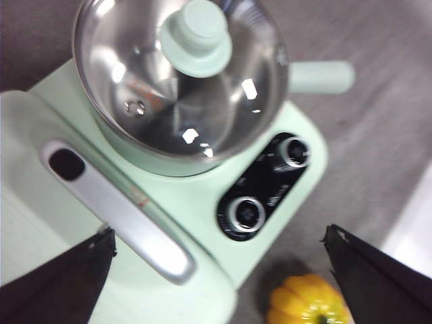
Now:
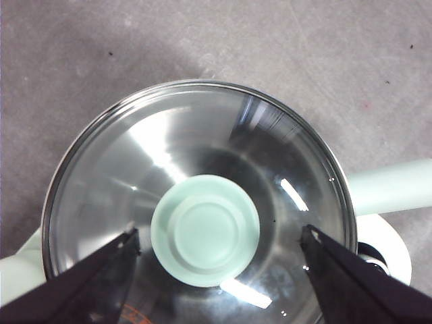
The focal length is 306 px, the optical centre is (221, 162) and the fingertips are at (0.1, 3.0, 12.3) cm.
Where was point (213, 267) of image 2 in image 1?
[208, 36]
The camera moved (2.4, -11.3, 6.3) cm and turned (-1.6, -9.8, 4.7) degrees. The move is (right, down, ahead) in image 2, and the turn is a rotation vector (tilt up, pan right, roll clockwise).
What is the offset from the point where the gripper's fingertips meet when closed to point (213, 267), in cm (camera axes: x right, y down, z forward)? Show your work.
Same point in image 1: (208, 36)
Lens distortion: small
Without the rotation = (208, 36) rotated by (1.6, 9.8, -4.7) degrees = (250, 25)
Shift in y = 25 − 267 = -242 px
Pixels from centre = 25 − 162 = -137 px
Depth = (focal length × move down − pixels from centre × move ahead) ÷ shift = (306 × (-11.3) − (-137) × 6.3) ÷ (-242) = (-3457.8 − (-863.1)) ÷ (-242) = -2594.7 ÷ (-242) = 10.7 cm
Right of the camera = (x − centre x) × depth ÷ focal length = (213 − 221) × 10.7 ÷ 306 = -0.3 cm
Down from the camera = (y − centre y) × depth ÷ focal length = (267 − 162) × 10.7 ÷ 306 = 3.7 cm
From the fingertips = (right, down, depth) − fingertips = (-0.3, 3.7, 10.7) − (0.1, 3.0, 12.3) = (-0.4, 0.7, -1.6) cm
Between the fingers? yes
